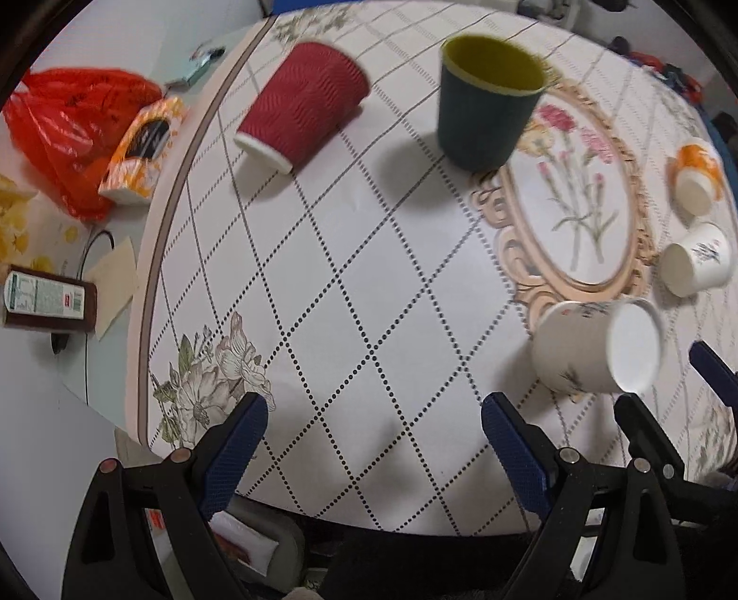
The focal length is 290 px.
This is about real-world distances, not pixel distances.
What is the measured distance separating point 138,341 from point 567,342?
39.4cm

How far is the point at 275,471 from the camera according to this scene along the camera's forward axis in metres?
0.206

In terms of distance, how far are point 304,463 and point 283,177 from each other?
0.814 ft

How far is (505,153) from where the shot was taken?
0.610 ft

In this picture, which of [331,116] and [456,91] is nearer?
[456,91]

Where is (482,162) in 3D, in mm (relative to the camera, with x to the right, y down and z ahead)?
(88, -109, 198)

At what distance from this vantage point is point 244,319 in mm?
229

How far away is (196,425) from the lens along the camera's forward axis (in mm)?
223

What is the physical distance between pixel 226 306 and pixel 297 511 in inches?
7.52

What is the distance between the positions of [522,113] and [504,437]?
17.9cm

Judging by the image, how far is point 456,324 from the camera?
0.205m

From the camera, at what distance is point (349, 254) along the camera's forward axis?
22.4 cm

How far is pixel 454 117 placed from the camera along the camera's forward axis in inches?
6.39

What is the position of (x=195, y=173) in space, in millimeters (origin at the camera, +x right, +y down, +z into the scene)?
(-195, -145, 264)

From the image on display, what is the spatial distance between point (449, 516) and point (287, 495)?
0.138 m

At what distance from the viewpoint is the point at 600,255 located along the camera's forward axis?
0.195 meters

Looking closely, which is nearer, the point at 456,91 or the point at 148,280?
the point at 456,91

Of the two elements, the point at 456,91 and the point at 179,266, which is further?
the point at 179,266

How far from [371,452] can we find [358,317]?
104 millimetres

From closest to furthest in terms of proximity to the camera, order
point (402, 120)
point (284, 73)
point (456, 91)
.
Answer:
point (456, 91)
point (284, 73)
point (402, 120)

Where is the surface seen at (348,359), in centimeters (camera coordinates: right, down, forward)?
(-1.5, 4.4, 21.2)

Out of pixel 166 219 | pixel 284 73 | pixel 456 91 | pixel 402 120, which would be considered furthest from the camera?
pixel 166 219

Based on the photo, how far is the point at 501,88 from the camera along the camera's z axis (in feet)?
0.380
